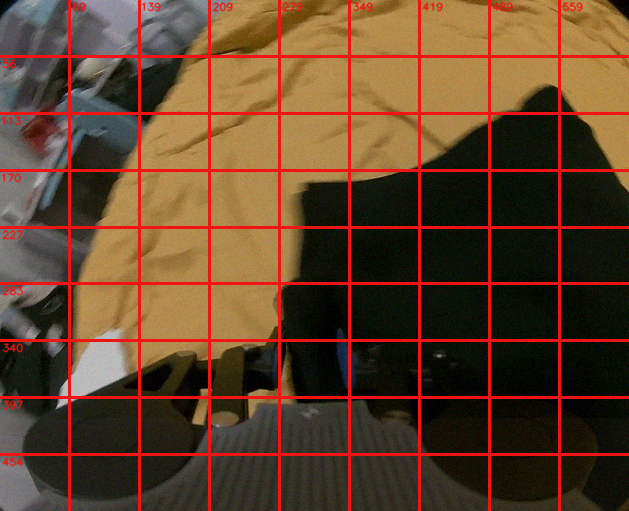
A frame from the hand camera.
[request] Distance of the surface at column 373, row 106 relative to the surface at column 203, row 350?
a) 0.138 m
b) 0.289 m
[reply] b
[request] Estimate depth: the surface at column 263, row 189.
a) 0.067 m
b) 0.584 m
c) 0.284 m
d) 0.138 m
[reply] c
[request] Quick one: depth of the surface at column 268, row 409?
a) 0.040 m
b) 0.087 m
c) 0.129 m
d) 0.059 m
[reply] d
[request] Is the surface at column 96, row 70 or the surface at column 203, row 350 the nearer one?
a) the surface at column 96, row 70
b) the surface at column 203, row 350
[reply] b
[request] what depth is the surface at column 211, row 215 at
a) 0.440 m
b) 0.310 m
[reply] b
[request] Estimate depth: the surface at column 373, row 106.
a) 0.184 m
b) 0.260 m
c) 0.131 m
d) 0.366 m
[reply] b
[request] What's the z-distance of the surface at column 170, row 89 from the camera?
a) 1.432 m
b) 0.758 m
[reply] b
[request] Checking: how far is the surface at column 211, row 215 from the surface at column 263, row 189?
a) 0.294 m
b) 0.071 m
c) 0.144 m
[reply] b
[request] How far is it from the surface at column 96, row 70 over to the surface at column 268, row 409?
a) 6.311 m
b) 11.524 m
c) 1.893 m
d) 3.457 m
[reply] c
